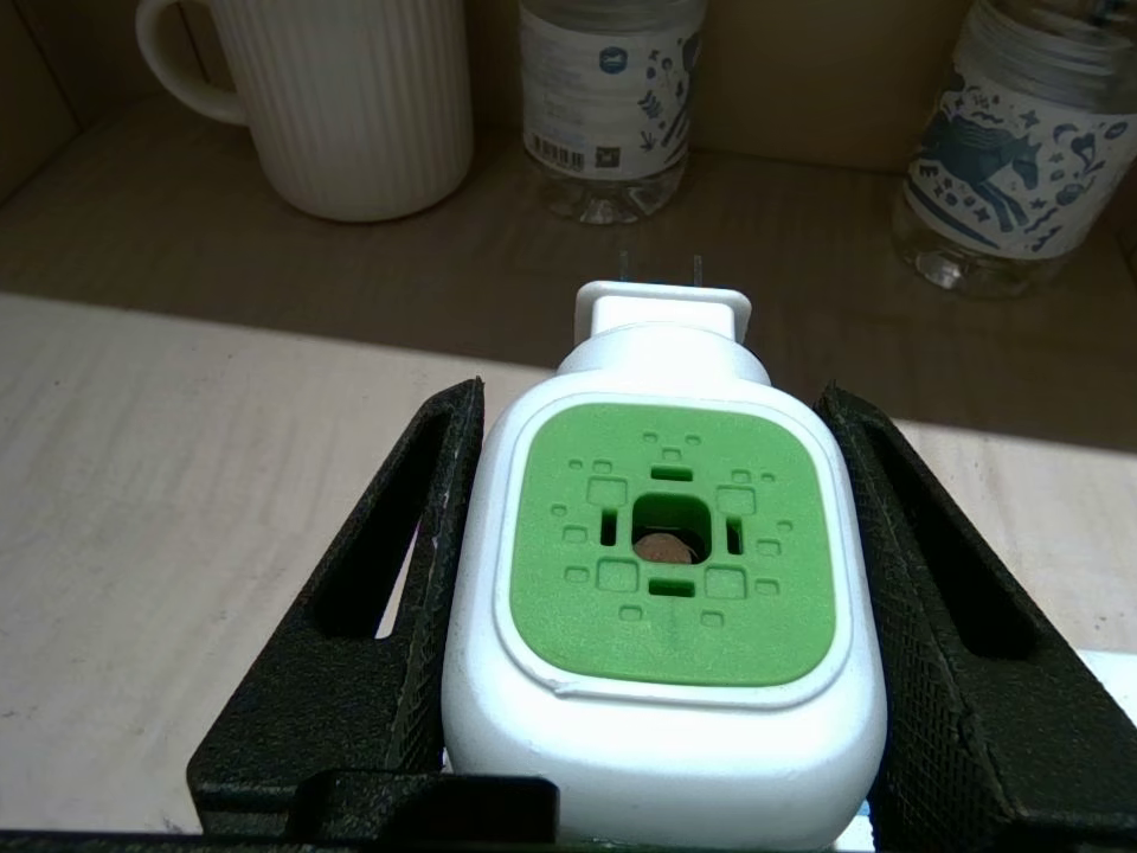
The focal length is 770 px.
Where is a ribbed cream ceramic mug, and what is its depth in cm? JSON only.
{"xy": [351, 69], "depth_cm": 27.9}
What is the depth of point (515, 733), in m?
0.08
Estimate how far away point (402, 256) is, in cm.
31.5
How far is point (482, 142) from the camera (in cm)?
36.8
